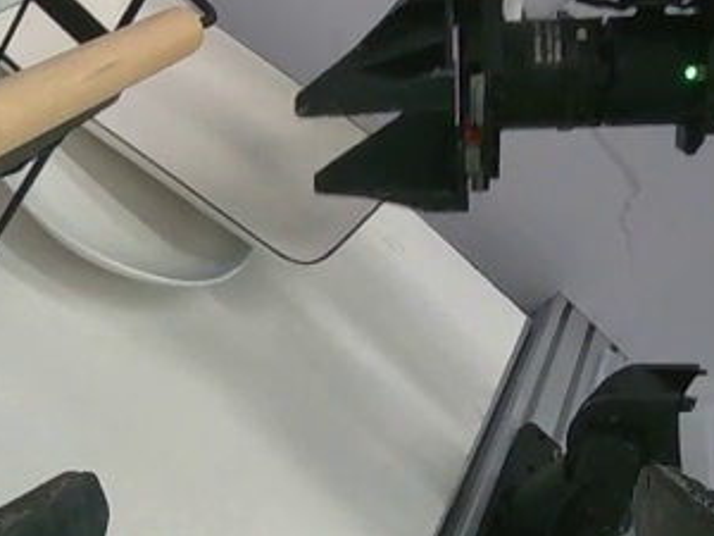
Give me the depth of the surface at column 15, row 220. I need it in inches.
20.5 inches or so.

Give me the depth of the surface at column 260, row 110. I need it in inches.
29.7 inches or so.

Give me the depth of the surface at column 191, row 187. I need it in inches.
24.8 inches or so.

